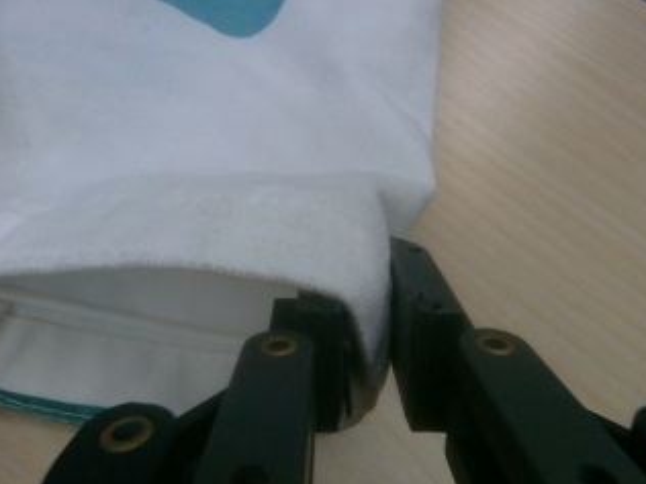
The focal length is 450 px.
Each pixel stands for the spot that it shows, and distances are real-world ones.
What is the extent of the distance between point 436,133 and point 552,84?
0.09 metres

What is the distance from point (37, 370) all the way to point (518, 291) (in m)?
0.16

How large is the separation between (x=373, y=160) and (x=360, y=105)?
0.03 meters

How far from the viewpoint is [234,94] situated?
0.18m

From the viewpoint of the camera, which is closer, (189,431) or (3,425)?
(189,431)

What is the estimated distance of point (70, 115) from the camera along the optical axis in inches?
6.43

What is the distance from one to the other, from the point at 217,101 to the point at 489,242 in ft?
0.41

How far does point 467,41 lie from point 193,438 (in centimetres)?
24.6

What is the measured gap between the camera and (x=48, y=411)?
0.10m

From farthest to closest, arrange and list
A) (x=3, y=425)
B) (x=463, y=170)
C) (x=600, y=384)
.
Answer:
(x=463, y=170) → (x=600, y=384) → (x=3, y=425)

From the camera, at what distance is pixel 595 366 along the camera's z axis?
0.16m

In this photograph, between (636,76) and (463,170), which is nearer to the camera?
(463,170)

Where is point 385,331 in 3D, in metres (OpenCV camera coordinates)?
(0.013, 0.019, 0.092)

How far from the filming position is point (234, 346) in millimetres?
136

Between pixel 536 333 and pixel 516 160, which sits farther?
pixel 516 160

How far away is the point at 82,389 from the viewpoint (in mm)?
114

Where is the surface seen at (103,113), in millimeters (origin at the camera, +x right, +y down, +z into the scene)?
(-83, -49, 166)

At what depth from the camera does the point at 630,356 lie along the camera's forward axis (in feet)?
0.56

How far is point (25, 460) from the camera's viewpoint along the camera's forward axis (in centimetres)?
11.7

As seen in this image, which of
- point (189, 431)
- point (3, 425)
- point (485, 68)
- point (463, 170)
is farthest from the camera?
point (485, 68)

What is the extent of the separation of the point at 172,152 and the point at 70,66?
5.6 cm

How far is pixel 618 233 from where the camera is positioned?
0.20 meters

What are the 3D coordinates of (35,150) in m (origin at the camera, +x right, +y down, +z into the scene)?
(-0.101, -0.032, 0.154)
